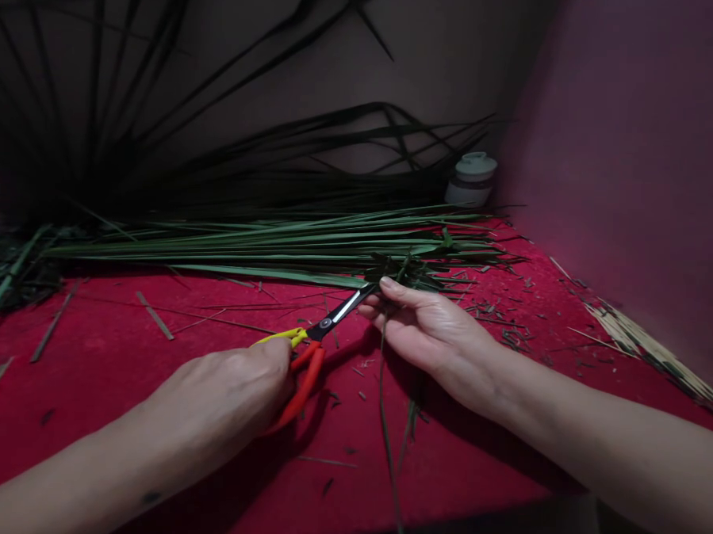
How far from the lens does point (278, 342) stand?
8.09 inches

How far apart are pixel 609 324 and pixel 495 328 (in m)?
0.127

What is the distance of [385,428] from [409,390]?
3.9 centimetres

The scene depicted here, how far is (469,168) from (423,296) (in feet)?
1.164

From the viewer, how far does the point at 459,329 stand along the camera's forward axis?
0.176 metres

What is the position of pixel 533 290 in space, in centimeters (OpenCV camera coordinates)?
(22.3, 4.0, 29.7)

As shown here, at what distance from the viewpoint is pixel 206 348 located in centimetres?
26.8

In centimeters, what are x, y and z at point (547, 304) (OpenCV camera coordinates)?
(22.6, 5.9, 27.9)

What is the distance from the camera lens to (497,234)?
398 mm

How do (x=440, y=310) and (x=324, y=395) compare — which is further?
(x=324, y=395)

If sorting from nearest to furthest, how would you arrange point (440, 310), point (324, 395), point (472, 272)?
point (440, 310)
point (324, 395)
point (472, 272)

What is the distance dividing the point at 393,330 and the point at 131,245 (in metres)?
0.388

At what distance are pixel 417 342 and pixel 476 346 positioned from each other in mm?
43

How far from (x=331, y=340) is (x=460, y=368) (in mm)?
135

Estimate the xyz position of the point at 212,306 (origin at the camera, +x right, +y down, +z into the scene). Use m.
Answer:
(-0.167, 0.062, 0.312)

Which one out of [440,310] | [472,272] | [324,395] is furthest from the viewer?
[472,272]

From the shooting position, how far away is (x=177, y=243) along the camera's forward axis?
372 millimetres

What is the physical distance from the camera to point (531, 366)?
0.161 metres

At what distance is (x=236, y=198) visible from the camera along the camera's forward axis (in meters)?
0.462

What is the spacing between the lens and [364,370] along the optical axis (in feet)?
0.764

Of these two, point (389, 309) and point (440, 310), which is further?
point (389, 309)

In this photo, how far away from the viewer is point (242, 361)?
167 mm
